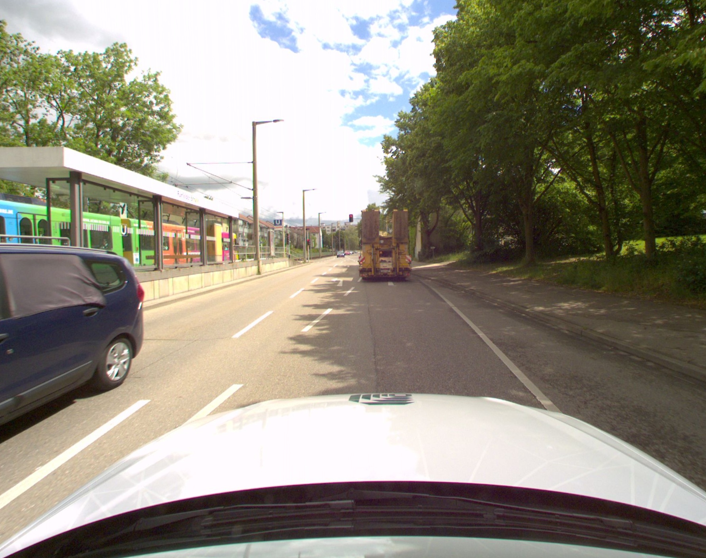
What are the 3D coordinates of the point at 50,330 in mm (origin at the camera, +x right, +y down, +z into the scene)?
(-2721, 445, 3711)

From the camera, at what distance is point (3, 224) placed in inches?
529

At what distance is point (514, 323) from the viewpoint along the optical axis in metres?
7.77

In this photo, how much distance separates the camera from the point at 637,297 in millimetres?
9202

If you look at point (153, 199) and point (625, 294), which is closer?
point (625, 294)

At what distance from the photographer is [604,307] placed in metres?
8.34

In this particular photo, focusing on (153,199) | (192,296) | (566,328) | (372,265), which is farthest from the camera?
(372,265)

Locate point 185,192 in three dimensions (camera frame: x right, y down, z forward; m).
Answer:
(-5.95, -3.08, 13.97)

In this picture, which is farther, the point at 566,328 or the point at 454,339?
the point at 566,328

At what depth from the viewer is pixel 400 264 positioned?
1825 centimetres

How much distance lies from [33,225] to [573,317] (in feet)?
57.8

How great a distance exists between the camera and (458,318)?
863 cm

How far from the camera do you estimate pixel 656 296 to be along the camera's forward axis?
881 cm

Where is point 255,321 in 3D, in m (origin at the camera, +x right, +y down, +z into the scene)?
(-2.14, 0.91, 8.79)

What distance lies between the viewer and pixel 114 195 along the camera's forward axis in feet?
39.4

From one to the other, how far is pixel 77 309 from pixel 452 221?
3736 centimetres

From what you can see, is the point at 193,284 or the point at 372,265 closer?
the point at 193,284

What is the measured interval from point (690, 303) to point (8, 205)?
65.2 ft

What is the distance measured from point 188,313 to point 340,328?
4463mm

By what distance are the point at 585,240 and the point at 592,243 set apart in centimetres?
53

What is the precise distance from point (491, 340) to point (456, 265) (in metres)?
21.7

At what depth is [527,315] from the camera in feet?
28.7

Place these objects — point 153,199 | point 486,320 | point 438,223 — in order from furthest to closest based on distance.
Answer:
1. point 438,223
2. point 153,199
3. point 486,320
